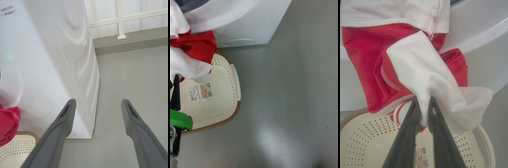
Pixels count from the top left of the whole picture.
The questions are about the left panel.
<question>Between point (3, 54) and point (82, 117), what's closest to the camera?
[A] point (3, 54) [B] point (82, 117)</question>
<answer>[A]</answer>
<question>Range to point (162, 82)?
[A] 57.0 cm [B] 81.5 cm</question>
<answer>[A]</answer>
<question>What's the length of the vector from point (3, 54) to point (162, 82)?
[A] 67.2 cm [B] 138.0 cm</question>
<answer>[A]</answer>
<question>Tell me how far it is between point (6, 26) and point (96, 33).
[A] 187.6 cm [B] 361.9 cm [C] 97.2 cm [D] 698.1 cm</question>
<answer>[C]</answer>
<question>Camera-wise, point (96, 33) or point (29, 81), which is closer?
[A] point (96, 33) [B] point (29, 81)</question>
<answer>[B]</answer>
